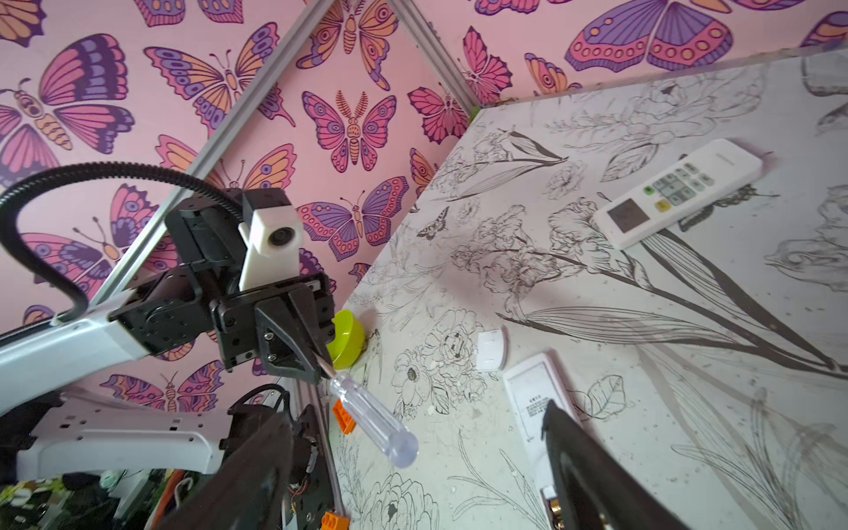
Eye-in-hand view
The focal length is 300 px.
Would nudging the remote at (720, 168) a little to the right in the camera's view make the gap between the remote and the gripper larger or smaller? Larger
Could the gripper sweep through the whole left half of the photo and hit the remote? No
